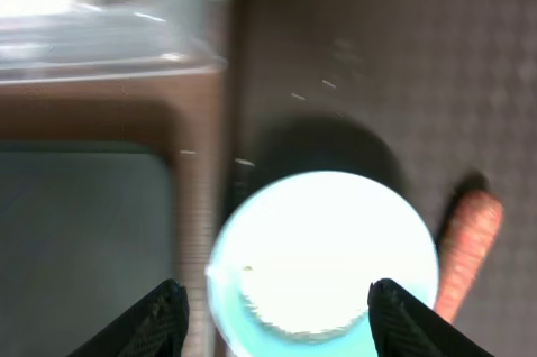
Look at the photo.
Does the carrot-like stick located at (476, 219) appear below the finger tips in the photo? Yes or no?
no
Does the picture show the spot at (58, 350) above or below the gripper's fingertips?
below
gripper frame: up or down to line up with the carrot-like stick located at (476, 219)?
down
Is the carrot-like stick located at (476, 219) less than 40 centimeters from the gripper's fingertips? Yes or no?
yes
